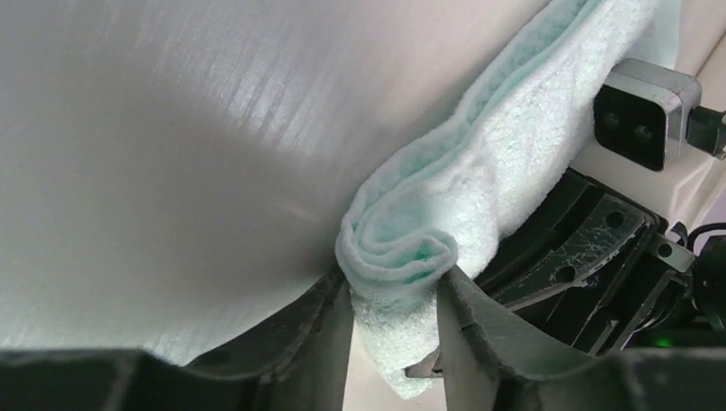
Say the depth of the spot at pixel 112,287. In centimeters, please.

9

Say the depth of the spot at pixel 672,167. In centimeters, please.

20

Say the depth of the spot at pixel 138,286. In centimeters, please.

10

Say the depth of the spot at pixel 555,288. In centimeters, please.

19

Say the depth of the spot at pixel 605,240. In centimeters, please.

19

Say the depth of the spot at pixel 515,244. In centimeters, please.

21

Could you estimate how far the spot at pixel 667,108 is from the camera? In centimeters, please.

18

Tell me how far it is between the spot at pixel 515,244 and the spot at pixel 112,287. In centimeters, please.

17

